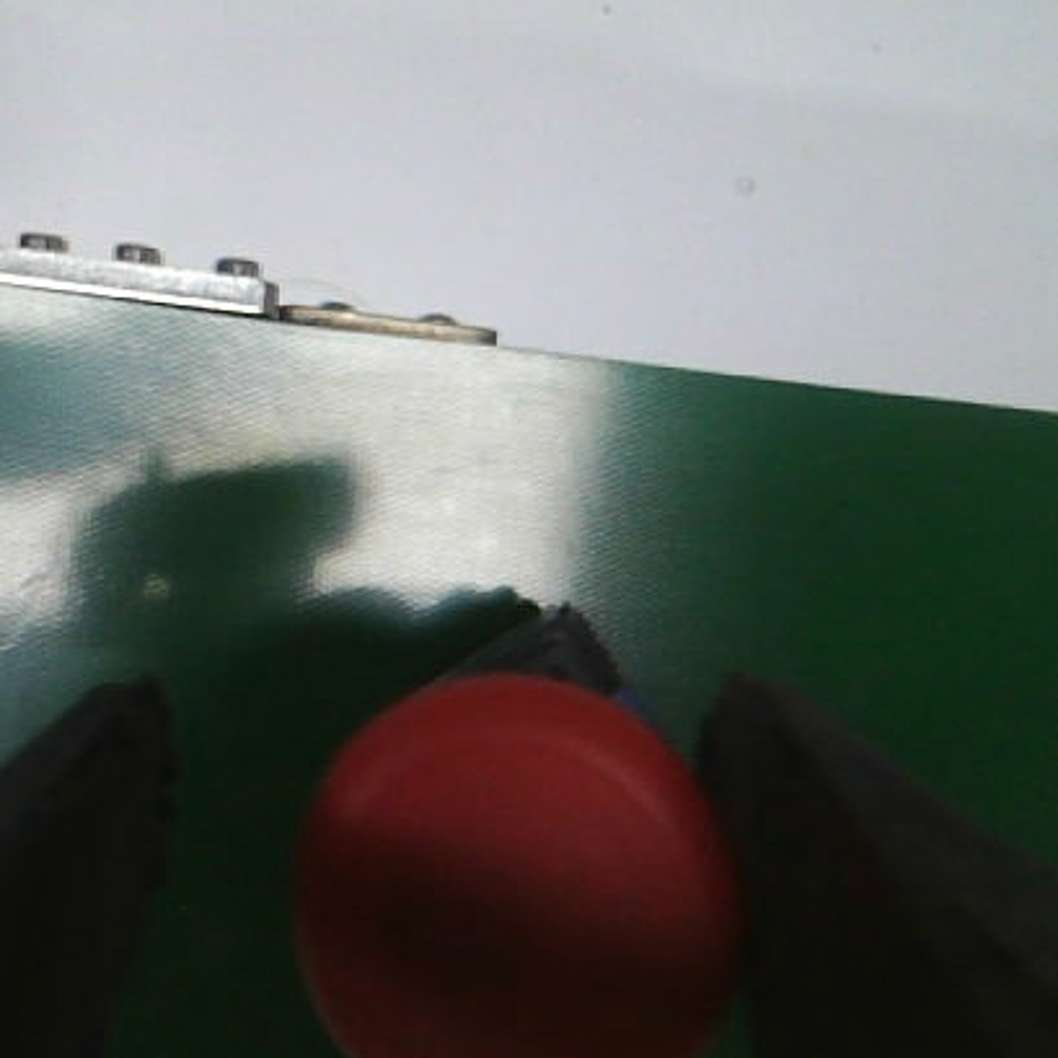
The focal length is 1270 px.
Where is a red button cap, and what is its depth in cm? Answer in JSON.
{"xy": [518, 935], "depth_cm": 10.7}
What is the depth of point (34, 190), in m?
0.249
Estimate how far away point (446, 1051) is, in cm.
10.7
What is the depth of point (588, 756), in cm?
10.9
